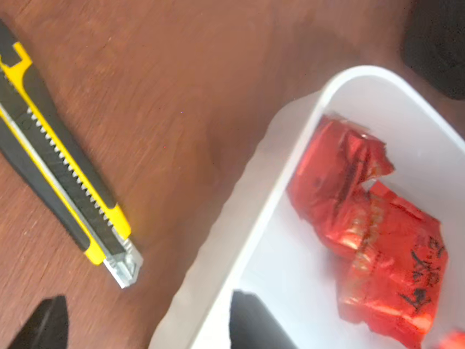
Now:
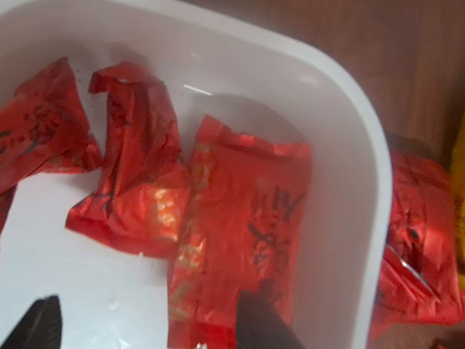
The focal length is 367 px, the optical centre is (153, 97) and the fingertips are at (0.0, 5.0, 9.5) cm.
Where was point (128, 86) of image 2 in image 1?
[365, 140]
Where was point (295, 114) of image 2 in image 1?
[435, 199]
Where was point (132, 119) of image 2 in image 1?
[363, 159]
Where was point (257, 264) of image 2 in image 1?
[414, 277]
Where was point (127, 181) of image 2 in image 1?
[349, 195]
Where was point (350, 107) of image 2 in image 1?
out of view
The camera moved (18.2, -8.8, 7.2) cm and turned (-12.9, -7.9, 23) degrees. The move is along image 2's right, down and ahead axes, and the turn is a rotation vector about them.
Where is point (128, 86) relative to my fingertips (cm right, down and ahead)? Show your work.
Match in image 1: (365, 140)
Lens distortion: small
Corrected for the turn = (365, 140) rotated by (12.9, 7.9, -23) degrees = (427, -49)
Disparity in x = 427 - 128 = 299 px
Pixels from centre = 427 - 153 = 274 px
Depth = (focal length · move right - pixels from centre · move ahead) / disparity = (367 · 18.2 - 274 · 7.2) / 299 = (6679.4 - 1972.8) / 299 = 4706.6 / 299 = 15.7 cm
Right of the camera = (x - centre x) · depth / focal length = (128 - 153) · 15.7 / 367 = -1.1 cm
Down from the camera = (y - centre y) · depth / focal length = (86 - 97) · 15.7 / 367 = -0.5 cm
From the fingertips = (right, down, depth) - fingertips = (-1.1, -0.5, 15.7) - (0.0, 5.0, 9.5) = (-1.1, -5.5, 6.2) cm
If I closed now, would that point be between the fingertips? no
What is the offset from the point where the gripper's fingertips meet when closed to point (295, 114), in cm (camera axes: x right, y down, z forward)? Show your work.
Match in image 1: (435, 199)
Lens distortion: small
Corrected for the turn = (435, 199) rotated by (12.9, 7.9, -23) degrees = (527, -19)
Disparity in x = 527 - 295 = 232 px
Pixels from centre = 527 - 153 = 374 px
Depth = (focal length · move right - pixels from centre · move ahead) / disparity = (367 · 18.2 - 374 · 7.2) / 232 = (6679.4 - 2692.8) / 232 = 3986.6 / 232 = 17.2 cm
Right of the camera = (x - centre x) · depth / focal length = (295 - 153) · 17.2 / 367 = 6.7 cm
Down from the camera = (y - centre y) · depth / focal length = (114 - 97) · 17.2 / 367 = 0.8 cm
From the fingertips = (right, down, depth) - fingertips = (6.7, 0.8, 17.2) - (0.0, 5.0, 9.5) = (6.7, -4.2, 7.7) cm
If I closed now, would that point be between the fingertips? no
